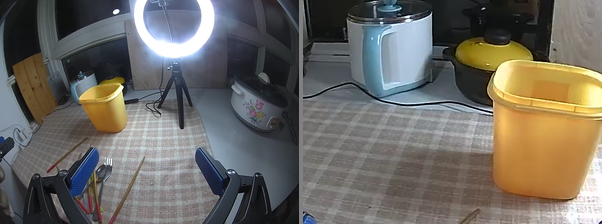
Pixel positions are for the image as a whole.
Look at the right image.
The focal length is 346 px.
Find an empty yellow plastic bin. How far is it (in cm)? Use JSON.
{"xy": [549, 130], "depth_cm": 35.5}
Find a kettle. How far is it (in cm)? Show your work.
Pixel: (388, 51)
Edges: (348, 51), (432, 41)
Apparent size = √((432 − 348)² + (51 − 41)²) = 85 px
Real size ≈ 15.9 cm
Depth = focal length × real size ÷ apparent size = 346 × 15.9 ÷ 85 = 64.7 cm
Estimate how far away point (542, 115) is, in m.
0.347
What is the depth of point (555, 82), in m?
0.437
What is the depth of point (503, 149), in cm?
39.4
